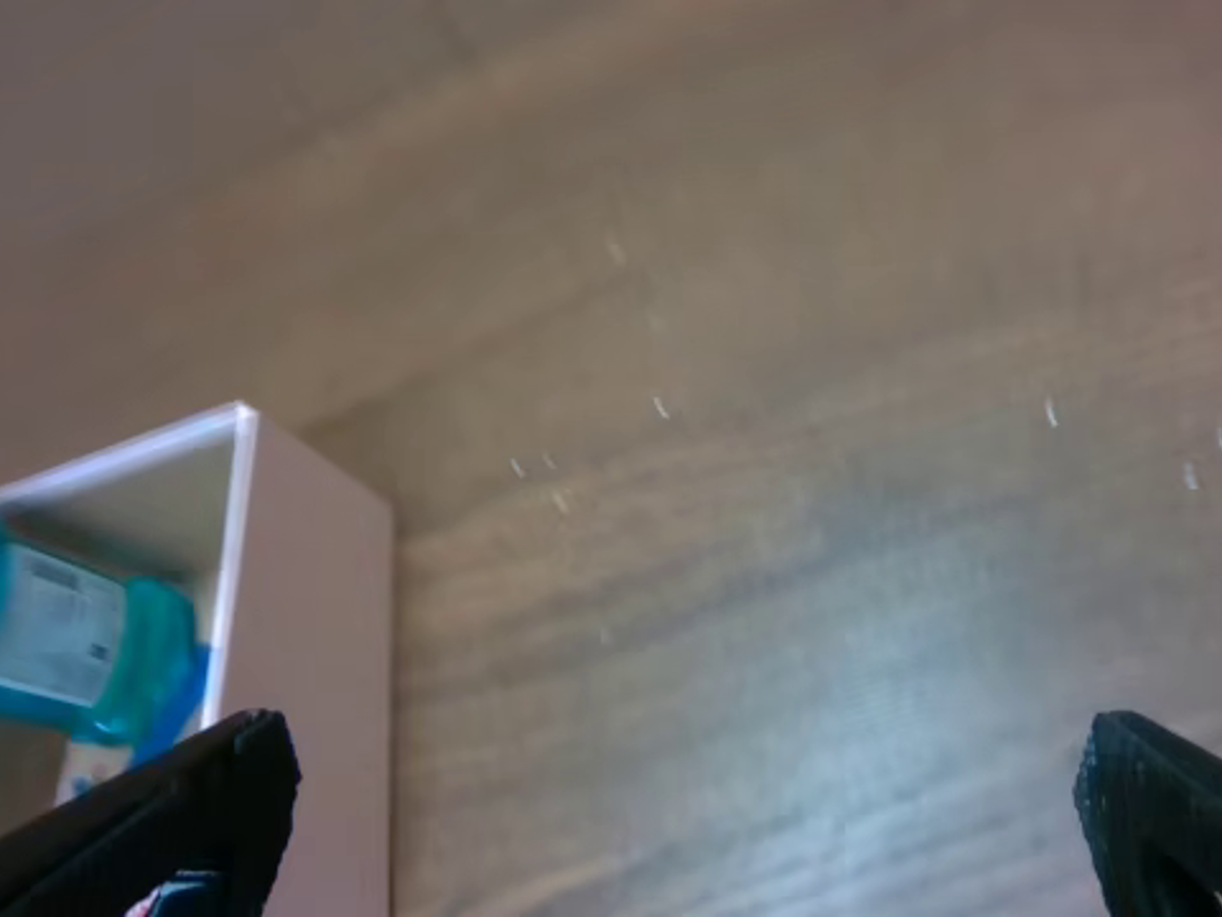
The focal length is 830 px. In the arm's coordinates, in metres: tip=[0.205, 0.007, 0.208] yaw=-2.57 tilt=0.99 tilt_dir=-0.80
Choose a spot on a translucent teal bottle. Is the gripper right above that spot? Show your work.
Translucent teal bottle: pixel (11, 635)
Spot straight below the gripper: (865, 875)
Gap right in the picture ≈ -0.320 m
Gap up in the picture ≈ 0.083 m
Picture right, in the arm's axes = (cos(yaw), sin(yaw)) = (cos(-2.57), sin(-2.57)) = (-0.841, -0.541)
Picture up, in the arm's axes = (-sin(yaw), cos(yaw)) = (0.541, -0.841)
Move = gap right * picture right + gap up * picture up = -0.320 * (-0.841, -0.541) + 0.083 * (0.541, -0.841) = (0.314, 0.103) m
Goal = tip + move = (0.205, 0.007) + (0.314, 0.103) = (0.519, 0.110) m
Length of the move = sqrt(0.314^2 + 0.103^2) = 0.330 m
Lined up (within 0.02 m)? 0.330 >= 0.02, so no
